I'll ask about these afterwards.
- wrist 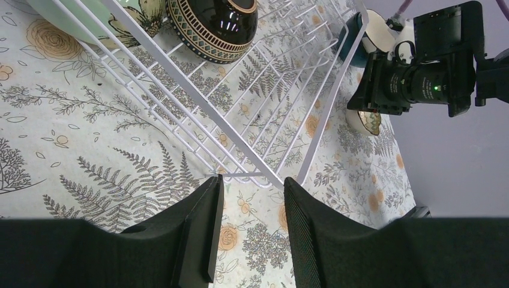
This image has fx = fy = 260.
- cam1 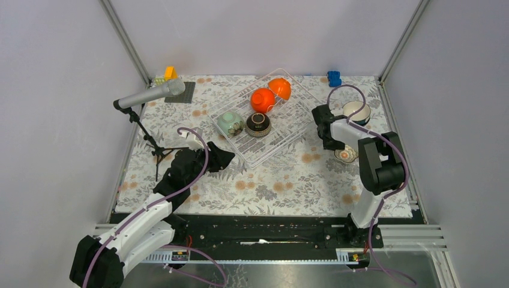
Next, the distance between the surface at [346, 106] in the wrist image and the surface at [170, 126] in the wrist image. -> Roughly 40.6cm in a straight line.
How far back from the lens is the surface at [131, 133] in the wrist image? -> About 25.1cm from the camera.
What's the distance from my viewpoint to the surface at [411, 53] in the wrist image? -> Roughly 41.0cm.
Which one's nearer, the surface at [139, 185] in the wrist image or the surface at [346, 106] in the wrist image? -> The surface at [139, 185] in the wrist image is closer.
